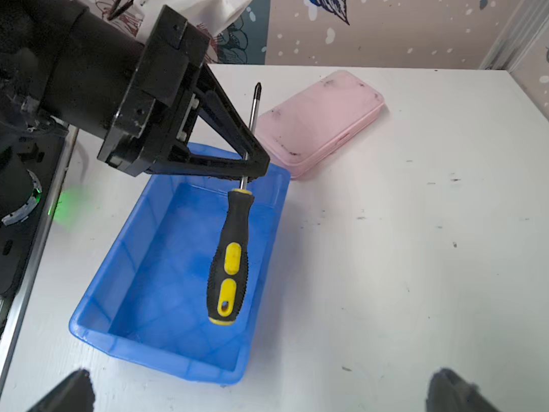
**Question:** If the gripper moves 20 cm in the direction it points, is it still short of the bin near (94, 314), or not? Answer in JSON.
**Answer:** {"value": false}

**Question:** State the lateral offset of the screwdriver with respect to the gripper tips. (in cm) No need to be exact. Answer in JSON. Use signs: + is right.
**Answer:** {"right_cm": -2}

**Question:** How far to the left or right of where the gripper is pointing is the pink container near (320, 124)? (in cm) No need to be exact. Answer in JSON. Use signs: + is right.
**Answer:** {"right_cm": 7}

**Question:** What's the horizontal offset of the bin from the tool tip in this view? (in cm) No need to be exact. Answer in JSON. Use signs: + is right.
**Answer:** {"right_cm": -13}

